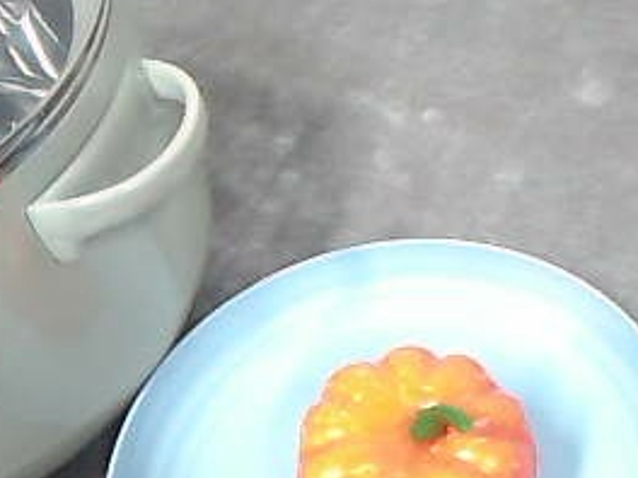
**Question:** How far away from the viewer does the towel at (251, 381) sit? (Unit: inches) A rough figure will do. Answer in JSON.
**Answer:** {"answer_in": null}

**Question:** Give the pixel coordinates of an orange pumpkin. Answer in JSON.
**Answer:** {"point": [414, 457]}

